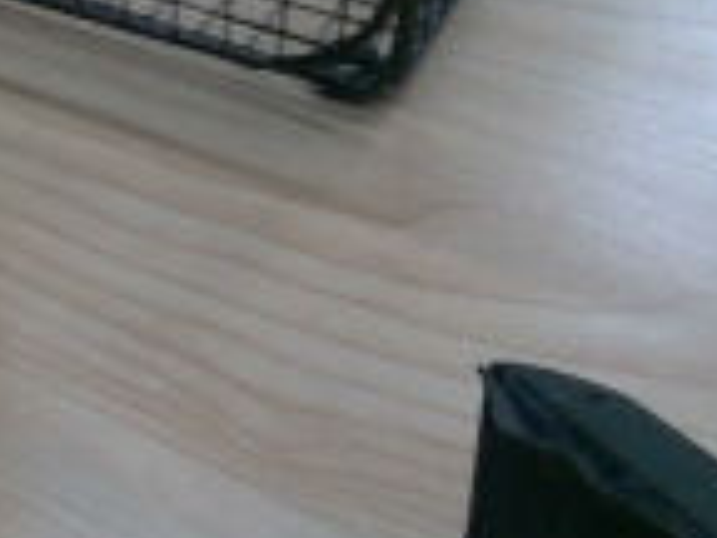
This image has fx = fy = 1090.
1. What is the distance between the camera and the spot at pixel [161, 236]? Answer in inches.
8.9 inches
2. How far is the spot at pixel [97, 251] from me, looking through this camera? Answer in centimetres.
22.2 centimetres
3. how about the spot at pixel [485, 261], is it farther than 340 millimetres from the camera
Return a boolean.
False
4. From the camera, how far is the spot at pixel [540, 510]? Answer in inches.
3.6 inches
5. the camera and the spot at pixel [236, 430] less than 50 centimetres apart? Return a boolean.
True
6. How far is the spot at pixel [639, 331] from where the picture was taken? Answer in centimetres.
22.8 centimetres
